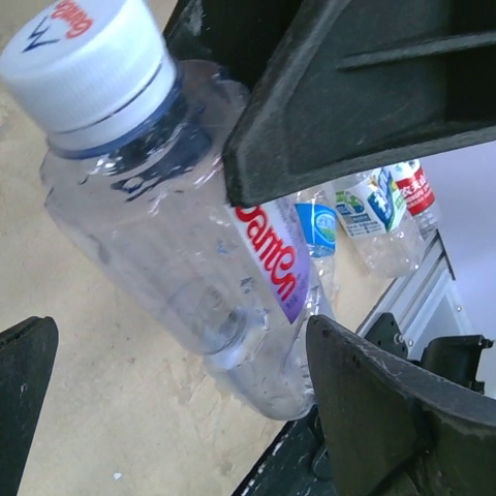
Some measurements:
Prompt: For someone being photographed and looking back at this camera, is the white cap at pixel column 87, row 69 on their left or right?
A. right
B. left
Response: A

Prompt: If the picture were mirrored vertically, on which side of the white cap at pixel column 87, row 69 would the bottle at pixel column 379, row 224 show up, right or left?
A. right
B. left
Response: A

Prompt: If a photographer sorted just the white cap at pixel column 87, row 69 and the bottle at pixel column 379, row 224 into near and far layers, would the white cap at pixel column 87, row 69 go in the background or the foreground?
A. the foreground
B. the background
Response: A

